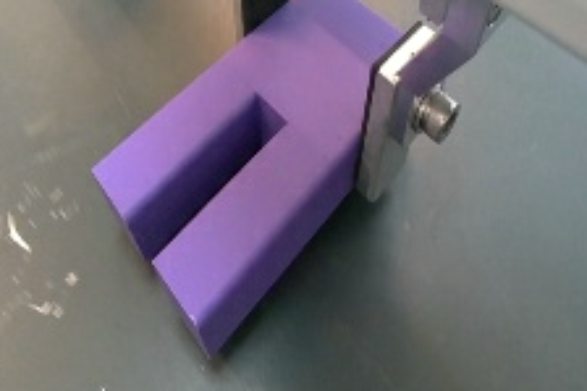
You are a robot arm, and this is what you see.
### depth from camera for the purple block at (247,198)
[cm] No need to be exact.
11

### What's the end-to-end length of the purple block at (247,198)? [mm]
96

